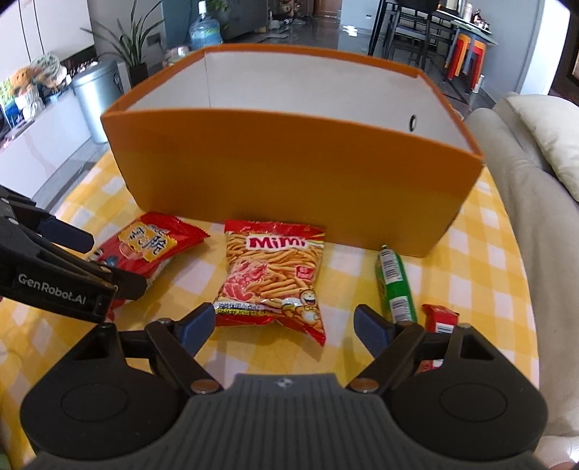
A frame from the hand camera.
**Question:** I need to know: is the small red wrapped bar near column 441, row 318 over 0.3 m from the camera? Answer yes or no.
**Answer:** No.

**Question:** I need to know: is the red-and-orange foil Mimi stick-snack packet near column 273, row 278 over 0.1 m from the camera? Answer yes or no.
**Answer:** Yes.

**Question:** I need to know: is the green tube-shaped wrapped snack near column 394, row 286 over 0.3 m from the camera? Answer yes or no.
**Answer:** No.

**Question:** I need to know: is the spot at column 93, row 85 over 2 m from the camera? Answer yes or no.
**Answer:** No.

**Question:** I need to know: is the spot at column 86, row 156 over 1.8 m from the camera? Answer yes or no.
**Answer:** No.

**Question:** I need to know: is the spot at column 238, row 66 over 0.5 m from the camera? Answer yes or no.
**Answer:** No.

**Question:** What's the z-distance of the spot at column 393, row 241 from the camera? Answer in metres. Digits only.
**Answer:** 0.218

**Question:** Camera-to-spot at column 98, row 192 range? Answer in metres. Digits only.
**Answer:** 0.270

